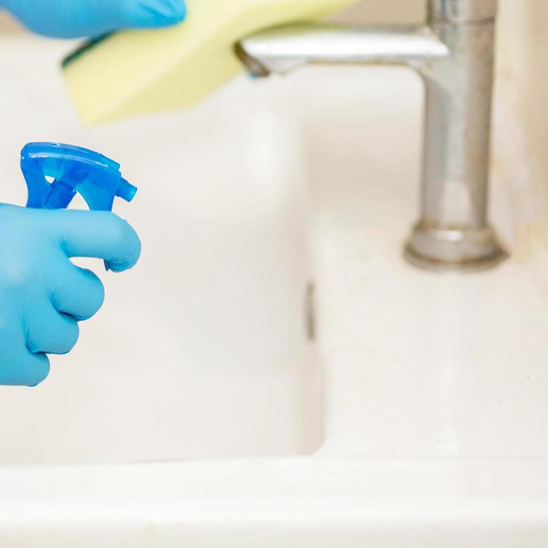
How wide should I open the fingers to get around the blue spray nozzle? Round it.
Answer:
about 0.03m
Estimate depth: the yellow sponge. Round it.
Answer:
about 0.94m
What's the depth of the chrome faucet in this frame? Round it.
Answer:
about 0.94m
